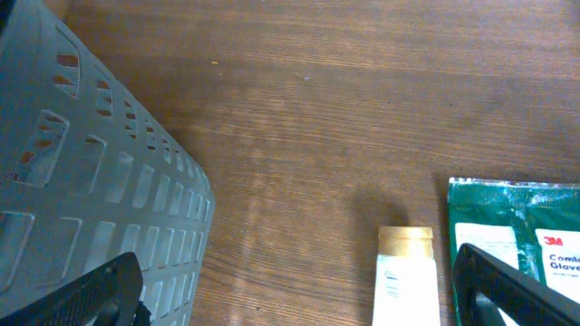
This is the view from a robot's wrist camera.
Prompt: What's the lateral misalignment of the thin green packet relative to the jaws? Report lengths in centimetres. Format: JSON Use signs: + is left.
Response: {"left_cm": -21.5}

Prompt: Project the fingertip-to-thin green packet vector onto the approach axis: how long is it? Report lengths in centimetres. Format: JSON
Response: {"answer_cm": 15.8}

